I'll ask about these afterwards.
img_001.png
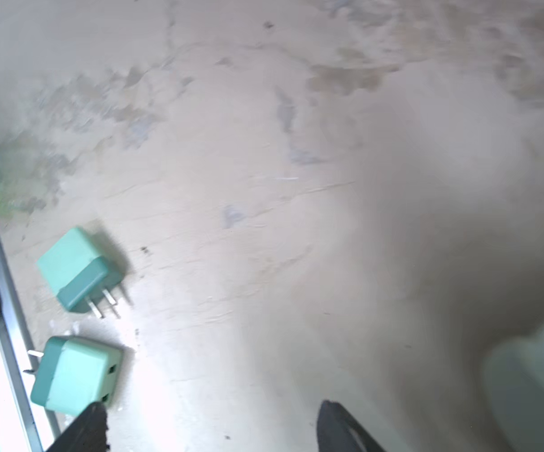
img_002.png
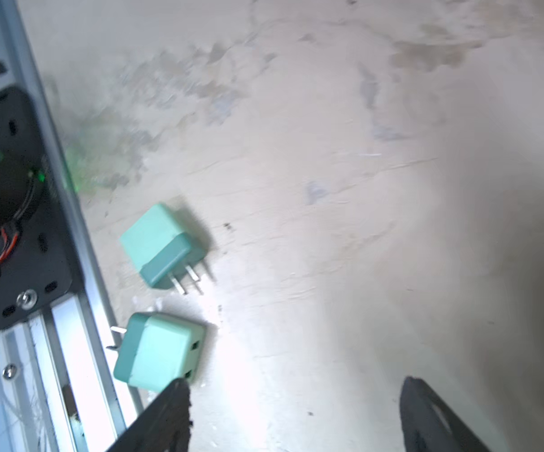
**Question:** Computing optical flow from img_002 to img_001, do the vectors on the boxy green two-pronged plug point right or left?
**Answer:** left

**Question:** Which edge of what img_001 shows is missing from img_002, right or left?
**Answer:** right

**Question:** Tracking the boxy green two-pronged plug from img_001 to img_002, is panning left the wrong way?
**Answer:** yes

